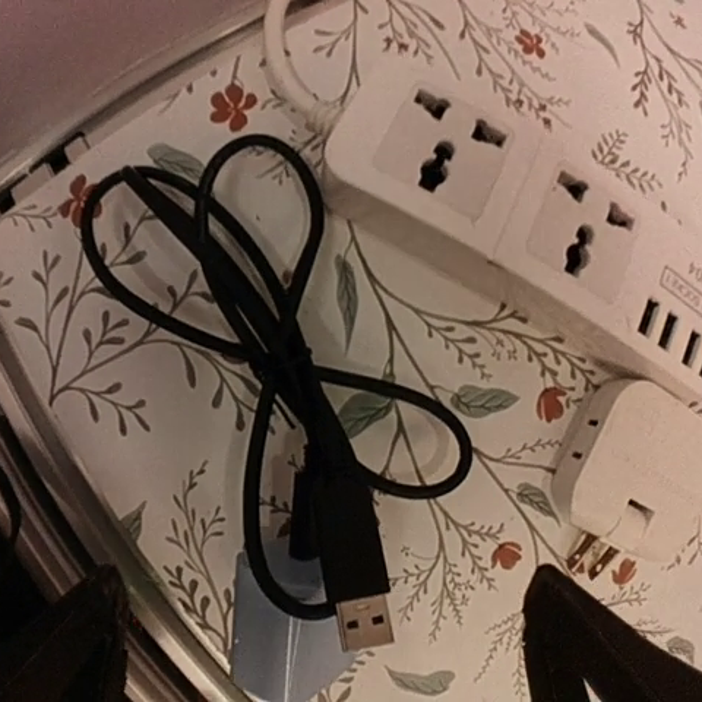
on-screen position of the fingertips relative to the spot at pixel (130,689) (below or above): above
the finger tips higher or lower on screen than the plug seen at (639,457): lower
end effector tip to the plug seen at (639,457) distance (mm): 122
